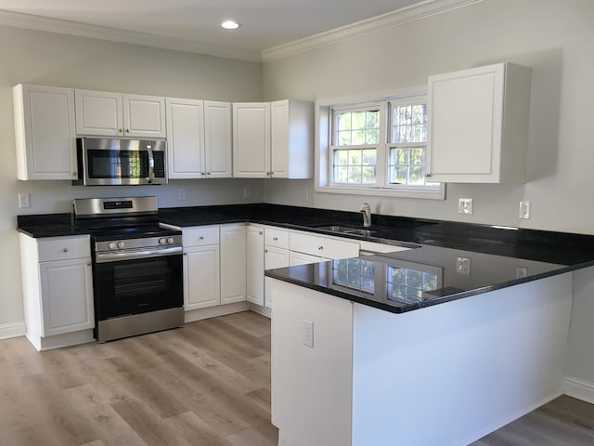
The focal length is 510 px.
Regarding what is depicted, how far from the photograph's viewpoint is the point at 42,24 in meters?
4.30

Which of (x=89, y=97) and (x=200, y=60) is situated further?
(x=200, y=60)

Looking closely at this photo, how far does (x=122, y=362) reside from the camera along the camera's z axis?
148 inches

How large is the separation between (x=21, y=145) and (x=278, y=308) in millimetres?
2921

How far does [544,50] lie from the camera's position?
3252mm

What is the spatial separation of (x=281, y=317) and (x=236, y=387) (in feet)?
3.55

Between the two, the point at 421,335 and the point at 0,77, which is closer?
the point at 421,335

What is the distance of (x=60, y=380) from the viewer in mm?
3455

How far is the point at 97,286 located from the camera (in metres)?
4.12

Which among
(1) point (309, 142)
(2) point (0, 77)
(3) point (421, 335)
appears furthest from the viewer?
(1) point (309, 142)

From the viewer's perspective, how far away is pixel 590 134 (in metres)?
3.07

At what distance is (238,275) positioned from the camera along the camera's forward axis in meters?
4.97

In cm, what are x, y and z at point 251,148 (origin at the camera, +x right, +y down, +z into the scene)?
(-46, -76, 519)

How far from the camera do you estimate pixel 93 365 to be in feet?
12.2

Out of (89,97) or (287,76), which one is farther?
(287,76)

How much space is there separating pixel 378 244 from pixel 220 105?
2389 mm

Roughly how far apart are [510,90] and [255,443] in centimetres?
256

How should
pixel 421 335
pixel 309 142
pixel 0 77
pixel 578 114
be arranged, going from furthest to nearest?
pixel 309 142 → pixel 0 77 → pixel 578 114 → pixel 421 335

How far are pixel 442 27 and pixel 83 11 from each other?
9.21 ft

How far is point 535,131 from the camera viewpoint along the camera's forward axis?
3314 millimetres

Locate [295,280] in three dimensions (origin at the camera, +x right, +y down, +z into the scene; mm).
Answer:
(-6, 262, 2338)

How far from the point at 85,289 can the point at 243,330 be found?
1356 mm

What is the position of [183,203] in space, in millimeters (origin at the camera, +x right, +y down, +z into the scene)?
(-1180, -198, 5289)
